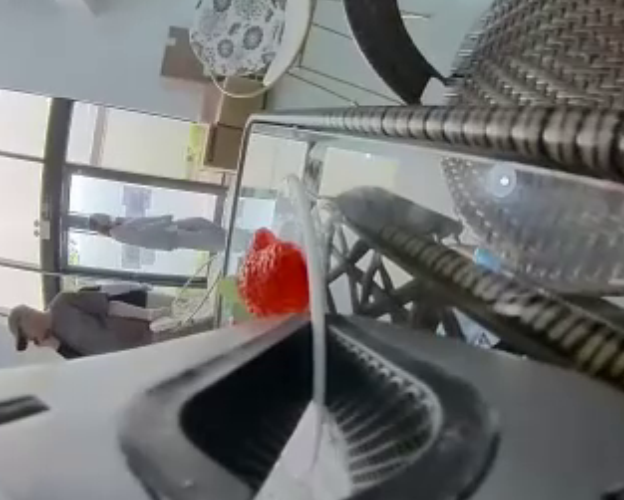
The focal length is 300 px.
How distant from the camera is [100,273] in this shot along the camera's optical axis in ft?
11.164

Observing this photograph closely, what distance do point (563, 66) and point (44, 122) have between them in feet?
13.782

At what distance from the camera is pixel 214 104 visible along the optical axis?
2.542m

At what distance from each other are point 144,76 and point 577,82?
11.534 ft

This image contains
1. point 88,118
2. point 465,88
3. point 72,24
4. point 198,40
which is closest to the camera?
point 465,88

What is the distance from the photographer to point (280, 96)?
6.997ft

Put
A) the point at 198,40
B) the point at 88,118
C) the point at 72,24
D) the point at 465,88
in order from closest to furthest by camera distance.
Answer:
the point at 465,88, the point at 198,40, the point at 72,24, the point at 88,118

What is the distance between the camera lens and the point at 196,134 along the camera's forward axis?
322.2 cm

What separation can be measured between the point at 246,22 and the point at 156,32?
252.4cm

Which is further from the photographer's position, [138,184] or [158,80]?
[138,184]

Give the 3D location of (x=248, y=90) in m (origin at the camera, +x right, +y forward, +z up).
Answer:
(-0.585, 2.359, 1.376)

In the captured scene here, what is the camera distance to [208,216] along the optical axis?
3650 millimetres

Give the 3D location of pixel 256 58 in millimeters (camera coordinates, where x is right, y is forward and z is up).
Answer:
(-209, 911, 667)

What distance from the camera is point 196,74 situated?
2669mm

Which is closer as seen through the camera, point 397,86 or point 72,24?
point 397,86

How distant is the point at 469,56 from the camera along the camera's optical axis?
1.110ft

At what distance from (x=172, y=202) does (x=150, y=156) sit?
605 millimetres

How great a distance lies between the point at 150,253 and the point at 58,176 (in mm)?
1434

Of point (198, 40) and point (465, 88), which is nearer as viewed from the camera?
point (465, 88)

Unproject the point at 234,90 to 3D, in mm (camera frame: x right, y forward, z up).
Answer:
(-706, 2330, 1361)

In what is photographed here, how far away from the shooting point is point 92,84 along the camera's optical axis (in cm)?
243.3

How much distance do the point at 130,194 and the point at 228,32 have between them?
300.0 centimetres

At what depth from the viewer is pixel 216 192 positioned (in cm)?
356.4
